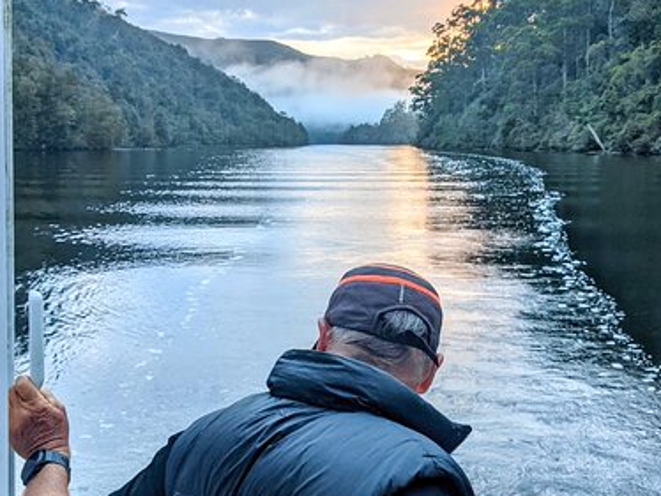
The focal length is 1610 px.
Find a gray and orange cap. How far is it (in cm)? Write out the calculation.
Position in the image: (386, 299)
Edge pixels: (333, 292), (440, 318)
Size in pixels = sqrt((440 - 333)**2 + (318 - 292)**2) = 110 px
Real size ~ 18.5 cm
Distance = focal length * real size / size in pixels = 1610 * 18.5 / 110 = 270.8 cm
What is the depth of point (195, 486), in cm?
251.7
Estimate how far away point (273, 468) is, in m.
2.412
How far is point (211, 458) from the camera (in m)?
2.508
